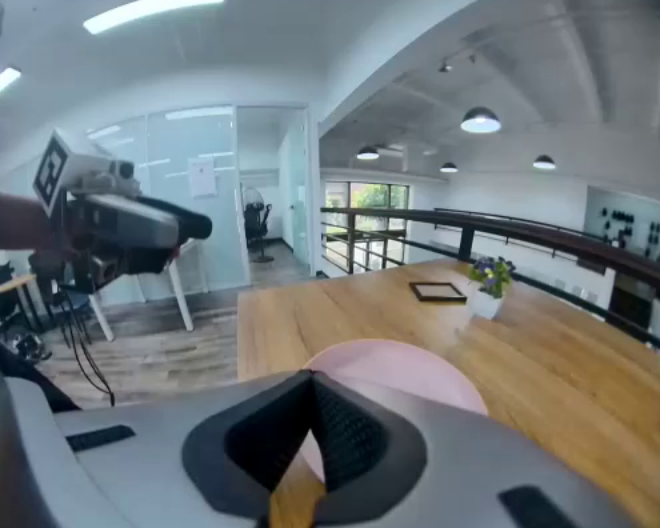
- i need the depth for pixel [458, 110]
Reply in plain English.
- Its depth is about 11.3ft.
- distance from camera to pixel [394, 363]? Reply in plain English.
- Somewhere near 1.0ft.
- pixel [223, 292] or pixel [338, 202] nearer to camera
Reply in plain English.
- Should be pixel [223, 292].
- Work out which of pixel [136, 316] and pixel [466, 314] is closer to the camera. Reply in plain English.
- Pixel [466, 314], I think.
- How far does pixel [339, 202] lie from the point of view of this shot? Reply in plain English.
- About 18.6ft from the camera.
